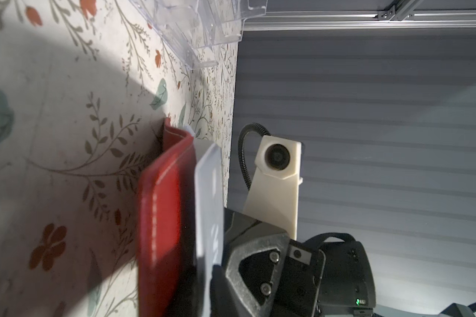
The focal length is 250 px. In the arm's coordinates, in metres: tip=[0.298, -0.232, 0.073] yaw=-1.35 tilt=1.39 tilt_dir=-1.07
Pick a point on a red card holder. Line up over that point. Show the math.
Red card holder: at (155, 243)
Going straight down, the gripper lands at: (73, 260)
Offset right in the image ≈ -0.023 m, ignoring height (the point only appears right of the landing spot because of the viewpoint)
Offset up in the image ≈ 0.028 m
Image right, in the arm's axes = (cos(yaw), sin(yaw)) = (cos(-1.35), sin(-1.35)) = (0.219, -0.976)
Image up, in the arm's axes = (-sin(yaw), cos(yaw)) = (0.976, 0.219)
Move = offset right × image right + offset up × image up = -0.023 × (0.219, -0.976) + 0.028 × (0.976, 0.219) = (0.022, 0.029) m
Target = tip + move = (0.298, -0.232) + (0.022, 0.029) = (0.320, -0.203) m
Distance to move = √(0.022² + 0.029²) = 0.036 m
Lined up already (within 0.02 m)? 0.036 ≥ 0.02, so no
